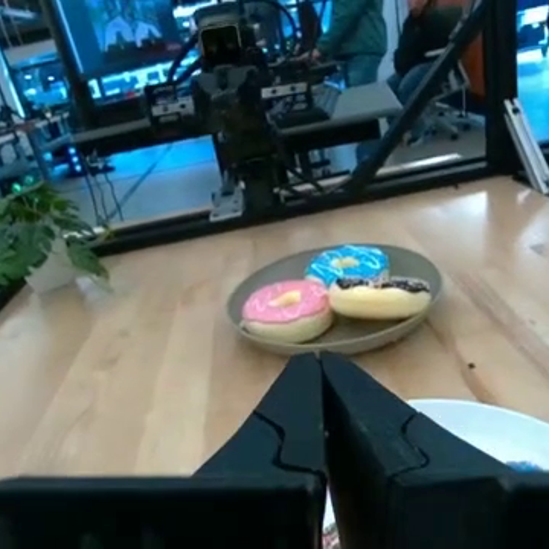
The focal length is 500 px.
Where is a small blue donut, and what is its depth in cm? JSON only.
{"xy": [348, 261], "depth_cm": 48.8}
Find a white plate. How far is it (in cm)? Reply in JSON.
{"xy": [511, 435], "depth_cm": 27.6}
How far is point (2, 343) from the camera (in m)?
0.548
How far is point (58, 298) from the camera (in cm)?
63.7
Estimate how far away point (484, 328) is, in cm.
39.8
